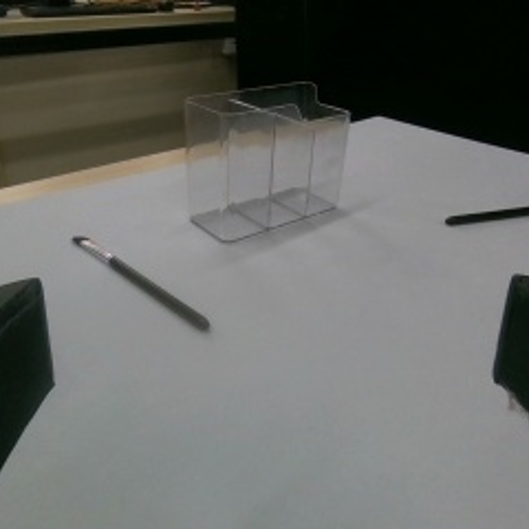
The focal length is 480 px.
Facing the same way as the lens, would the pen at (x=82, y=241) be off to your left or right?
left
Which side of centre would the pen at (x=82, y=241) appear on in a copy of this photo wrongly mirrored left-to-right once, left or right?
right
